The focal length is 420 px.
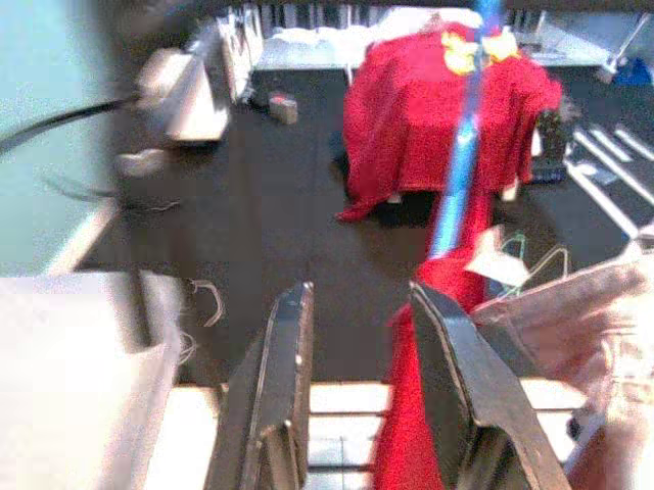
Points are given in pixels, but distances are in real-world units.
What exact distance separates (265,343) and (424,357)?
36mm

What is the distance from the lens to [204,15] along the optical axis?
6.27 inches

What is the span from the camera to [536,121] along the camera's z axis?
3.872 ft

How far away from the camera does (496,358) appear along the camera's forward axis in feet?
0.267

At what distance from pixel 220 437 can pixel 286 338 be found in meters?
0.023

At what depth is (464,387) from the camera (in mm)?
73

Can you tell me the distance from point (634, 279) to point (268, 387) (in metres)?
0.227

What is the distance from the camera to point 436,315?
0.092 m

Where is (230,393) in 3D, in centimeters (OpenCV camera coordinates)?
(-1.7, 2.9, 7.4)

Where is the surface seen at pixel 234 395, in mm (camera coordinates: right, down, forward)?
(-17, 29, 74)

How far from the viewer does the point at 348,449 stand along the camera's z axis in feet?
2.935

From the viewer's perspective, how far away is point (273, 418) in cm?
6.8

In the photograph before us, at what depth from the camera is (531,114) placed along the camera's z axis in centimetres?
118.5

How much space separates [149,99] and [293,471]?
153 mm

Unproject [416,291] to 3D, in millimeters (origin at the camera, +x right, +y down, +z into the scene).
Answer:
(23, 14, 106)

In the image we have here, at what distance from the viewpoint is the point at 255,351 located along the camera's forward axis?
0.081 m
